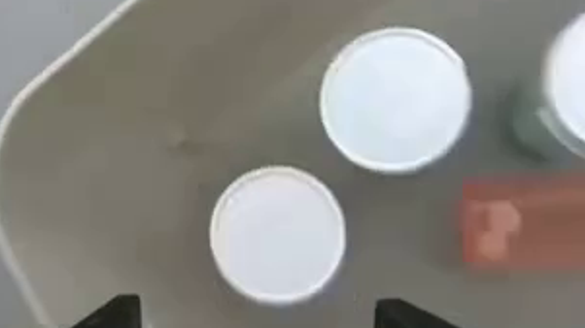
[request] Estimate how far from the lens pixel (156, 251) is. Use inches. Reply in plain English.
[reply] The range from the camera to pixel (156, 251) is 6.1 in.
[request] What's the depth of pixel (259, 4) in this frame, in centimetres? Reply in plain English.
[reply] The depth of pixel (259, 4) is 13.9 cm.
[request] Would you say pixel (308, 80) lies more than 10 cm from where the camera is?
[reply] yep
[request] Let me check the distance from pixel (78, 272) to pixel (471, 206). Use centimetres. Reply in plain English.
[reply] The estimated distance from pixel (471, 206) to pixel (78, 272) is 10.0 cm.
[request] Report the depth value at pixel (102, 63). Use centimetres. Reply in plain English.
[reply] Seen from the camera, pixel (102, 63) lies at a depth of 12.0 cm.
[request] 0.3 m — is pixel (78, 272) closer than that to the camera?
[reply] yep
